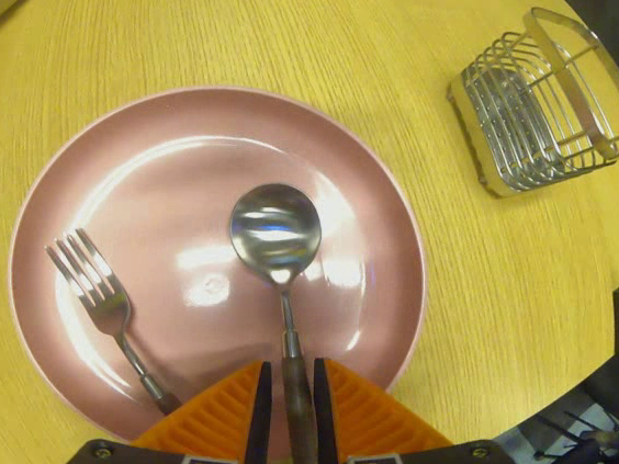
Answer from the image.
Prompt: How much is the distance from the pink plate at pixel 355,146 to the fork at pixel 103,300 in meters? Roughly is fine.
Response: I'd say 0.15 m.

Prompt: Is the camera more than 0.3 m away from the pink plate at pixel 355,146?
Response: no

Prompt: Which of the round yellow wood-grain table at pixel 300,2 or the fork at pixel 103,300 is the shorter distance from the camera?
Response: That would be the fork.

